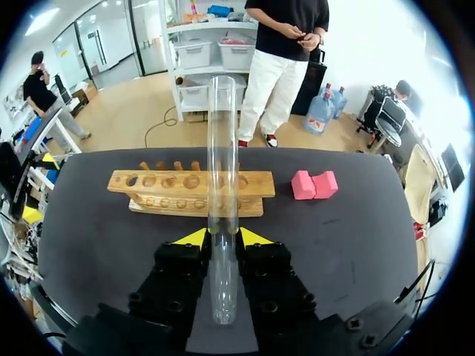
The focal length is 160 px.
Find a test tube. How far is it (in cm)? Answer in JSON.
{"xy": [223, 224], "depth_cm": 10.1}
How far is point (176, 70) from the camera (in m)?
1.10
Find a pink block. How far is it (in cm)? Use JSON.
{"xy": [302, 185], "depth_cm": 25.2}
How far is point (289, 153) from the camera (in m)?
0.34
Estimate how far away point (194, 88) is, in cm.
127.4
